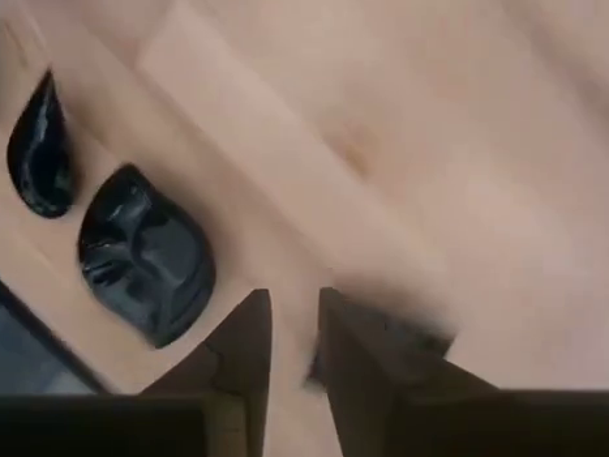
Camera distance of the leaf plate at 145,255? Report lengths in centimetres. 22.9 centimetres
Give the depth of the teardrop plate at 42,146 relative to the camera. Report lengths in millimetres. 238 millimetres
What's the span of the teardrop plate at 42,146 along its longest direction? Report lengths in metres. 0.069 metres
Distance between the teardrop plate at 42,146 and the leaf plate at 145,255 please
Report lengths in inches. 3.4 inches
